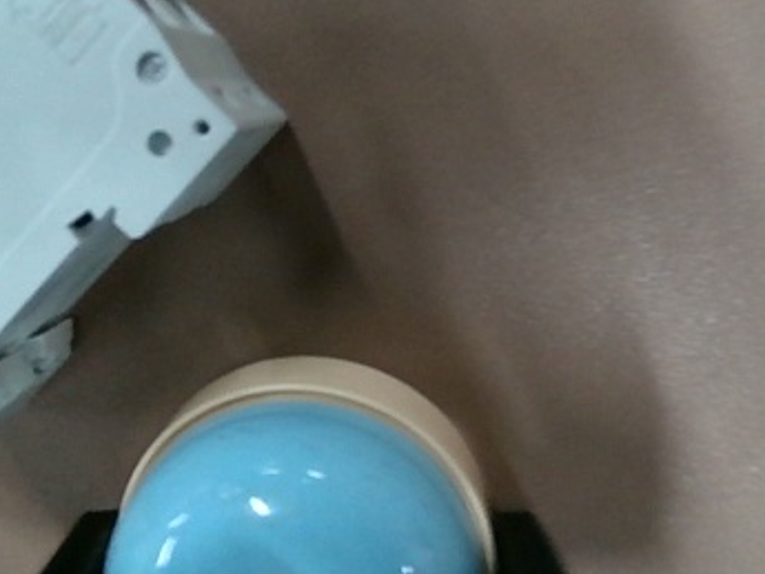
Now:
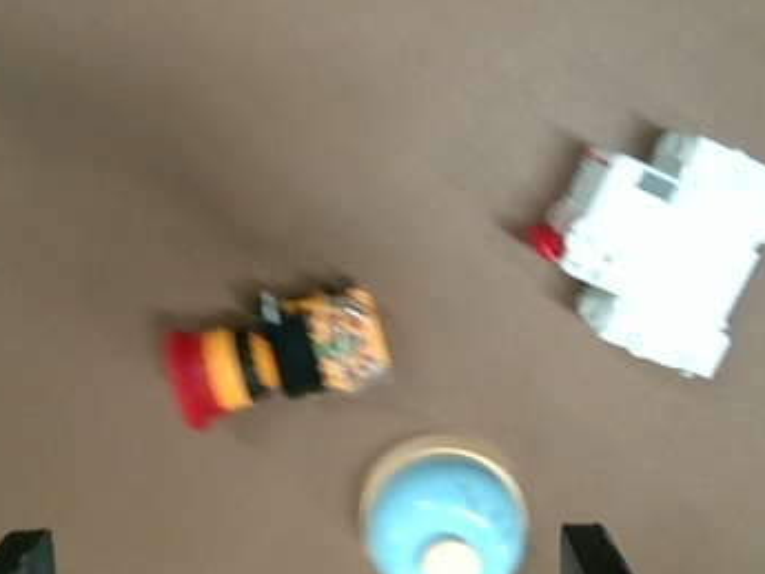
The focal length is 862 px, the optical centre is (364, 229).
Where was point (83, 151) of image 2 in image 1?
out of view
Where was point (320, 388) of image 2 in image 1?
out of view
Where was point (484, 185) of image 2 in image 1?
out of view
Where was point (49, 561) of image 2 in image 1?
on the gripper
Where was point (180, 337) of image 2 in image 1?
out of view
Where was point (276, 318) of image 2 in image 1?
out of view
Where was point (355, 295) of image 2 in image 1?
out of view
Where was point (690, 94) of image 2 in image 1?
out of view
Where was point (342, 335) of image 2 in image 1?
out of view
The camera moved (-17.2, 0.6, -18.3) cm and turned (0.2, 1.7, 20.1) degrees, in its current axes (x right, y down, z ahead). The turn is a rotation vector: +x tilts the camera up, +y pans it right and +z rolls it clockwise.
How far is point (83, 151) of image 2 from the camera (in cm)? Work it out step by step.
Same point in image 1: out of view, so can't triangulate
Estimated depth ≈ 32.1 cm
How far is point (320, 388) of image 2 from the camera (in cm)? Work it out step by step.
Same point in image 1: out of view, so can't triangulate
Estimated depth ≈ 31.0 cm
